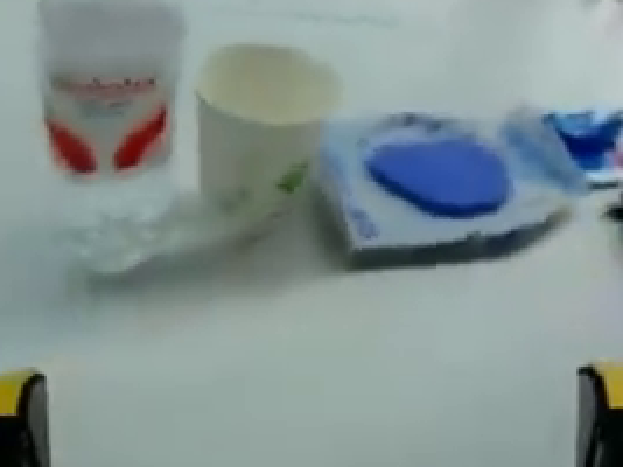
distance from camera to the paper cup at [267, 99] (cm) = 25.1
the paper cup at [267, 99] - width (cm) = 5.3
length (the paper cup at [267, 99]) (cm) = 8.6
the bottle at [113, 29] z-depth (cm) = 14.7
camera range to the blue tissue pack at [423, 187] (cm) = 30.2
